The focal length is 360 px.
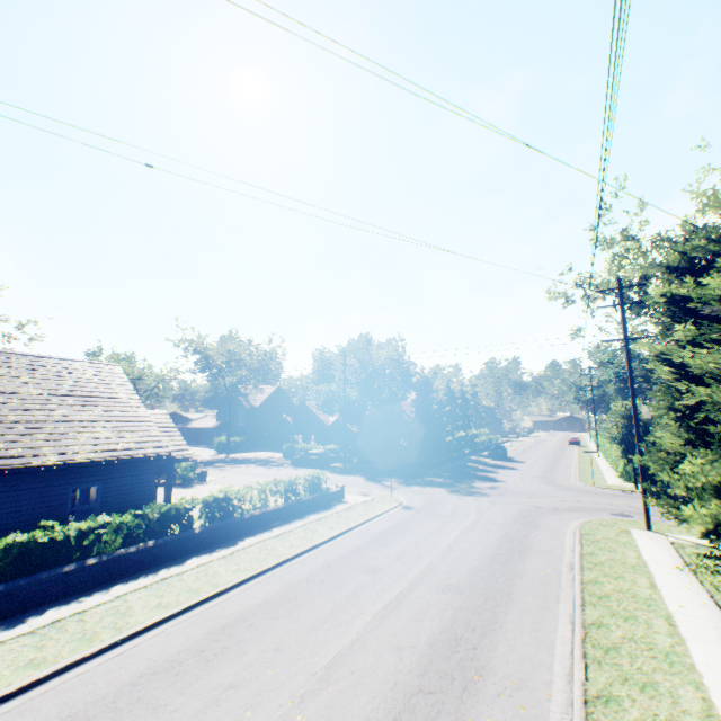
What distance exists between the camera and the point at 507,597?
10.1 meters

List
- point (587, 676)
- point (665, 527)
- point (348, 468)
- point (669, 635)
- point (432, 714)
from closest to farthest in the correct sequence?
point (432, 714)
point (587, 676)
point (669, 635)
point (665, 527)
point (348, 468)

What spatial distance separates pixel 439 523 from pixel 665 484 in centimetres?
2064

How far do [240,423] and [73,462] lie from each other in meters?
61.3

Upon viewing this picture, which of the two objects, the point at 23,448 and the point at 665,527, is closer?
the point at 23,448

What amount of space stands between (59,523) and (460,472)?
2919cm

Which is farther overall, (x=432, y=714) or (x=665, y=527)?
(x=665, y=527)

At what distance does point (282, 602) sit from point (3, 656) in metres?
5.80

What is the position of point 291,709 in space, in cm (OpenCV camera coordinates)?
(-120, 604, 624)

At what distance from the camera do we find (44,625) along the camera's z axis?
860cm

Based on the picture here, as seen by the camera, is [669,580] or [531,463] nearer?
[669,580]

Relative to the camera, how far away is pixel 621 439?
2528 centimetres

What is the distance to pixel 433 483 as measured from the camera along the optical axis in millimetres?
27734

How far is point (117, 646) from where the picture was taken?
26.3 feet

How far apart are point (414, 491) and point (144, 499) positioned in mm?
16292

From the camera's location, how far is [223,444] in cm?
5328

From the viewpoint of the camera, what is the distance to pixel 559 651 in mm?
7809

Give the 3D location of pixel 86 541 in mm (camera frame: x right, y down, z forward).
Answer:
(-8501, 5603, 11172)

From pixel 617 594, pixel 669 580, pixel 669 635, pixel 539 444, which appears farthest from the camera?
pixel 539 444

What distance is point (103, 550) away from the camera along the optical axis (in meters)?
11.5

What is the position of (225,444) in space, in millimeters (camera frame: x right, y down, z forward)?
(-19582, 12208, 52438)

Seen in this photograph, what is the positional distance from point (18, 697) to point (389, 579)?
8563 millimetres

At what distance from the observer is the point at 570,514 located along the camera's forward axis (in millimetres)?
18891
